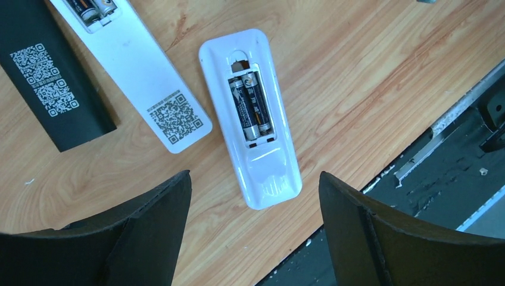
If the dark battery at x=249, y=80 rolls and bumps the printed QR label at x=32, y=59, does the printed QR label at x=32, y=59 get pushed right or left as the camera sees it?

left

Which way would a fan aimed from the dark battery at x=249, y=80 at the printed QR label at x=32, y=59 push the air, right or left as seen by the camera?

left

